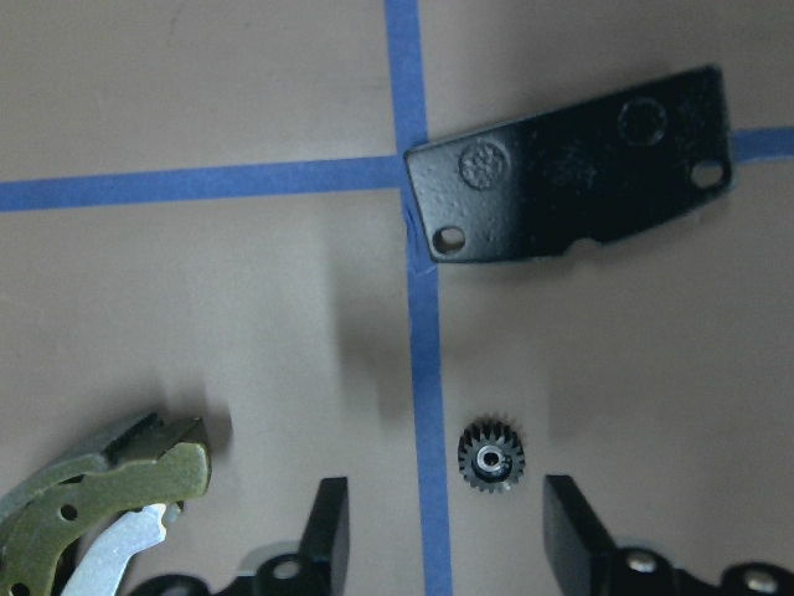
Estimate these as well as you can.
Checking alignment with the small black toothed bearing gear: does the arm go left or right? Right
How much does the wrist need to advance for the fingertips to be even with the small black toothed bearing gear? Approximately 29 mm
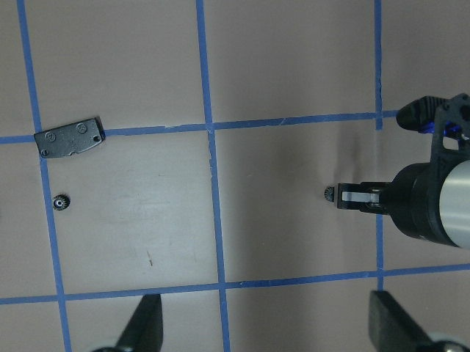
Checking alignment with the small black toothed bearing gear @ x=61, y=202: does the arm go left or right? Left
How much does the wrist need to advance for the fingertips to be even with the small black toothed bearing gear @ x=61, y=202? Approximately 320 mm
